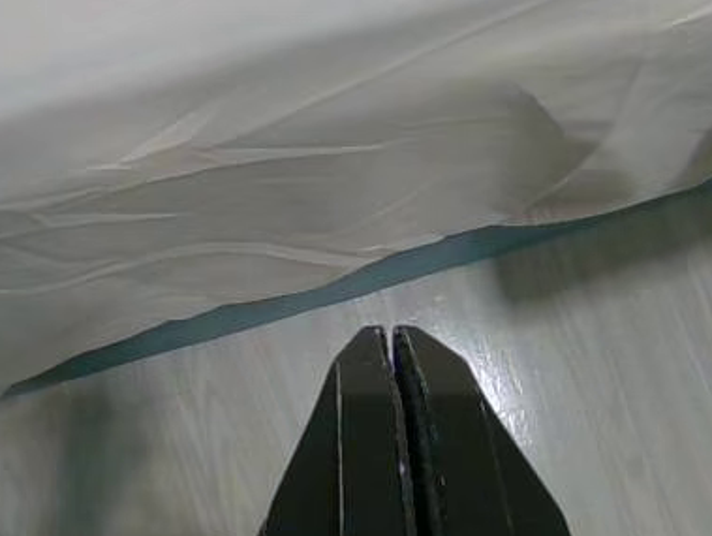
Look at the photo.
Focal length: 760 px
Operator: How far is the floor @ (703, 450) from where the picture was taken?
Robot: 673 mm
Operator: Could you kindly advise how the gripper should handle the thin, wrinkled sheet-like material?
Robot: Pinch a loose fold near its edge gently and lift slowly so it doesn't tear or snag.
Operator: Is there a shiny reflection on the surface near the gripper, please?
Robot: Yes, there is.
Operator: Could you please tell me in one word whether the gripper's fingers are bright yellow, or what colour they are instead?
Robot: Black.
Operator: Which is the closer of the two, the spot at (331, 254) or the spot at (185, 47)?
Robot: The spot at (185, 47)
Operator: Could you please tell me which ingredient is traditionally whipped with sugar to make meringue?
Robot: Egg whites.
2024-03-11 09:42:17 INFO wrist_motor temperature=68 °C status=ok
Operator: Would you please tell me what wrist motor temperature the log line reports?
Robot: The log line reports a wrist motor temperature of 68 °C.
